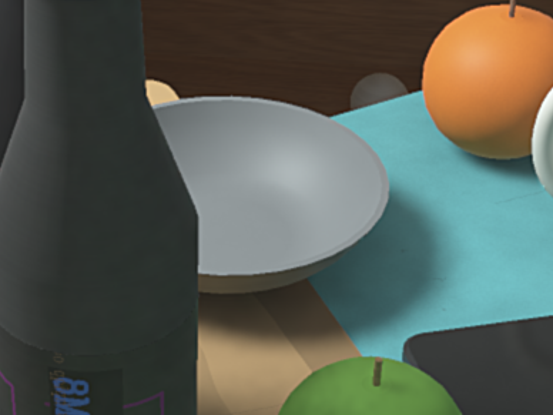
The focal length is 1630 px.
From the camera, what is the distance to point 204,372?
0.609m

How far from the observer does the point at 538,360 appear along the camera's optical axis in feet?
2.002

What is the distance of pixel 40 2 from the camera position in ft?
1.301

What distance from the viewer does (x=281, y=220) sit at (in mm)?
688

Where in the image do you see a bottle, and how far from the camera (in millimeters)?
(93, 290), 423 millimeters

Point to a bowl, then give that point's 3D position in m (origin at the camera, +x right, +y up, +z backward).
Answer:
(271,188), at (-0.002, 0.008, -0.704)
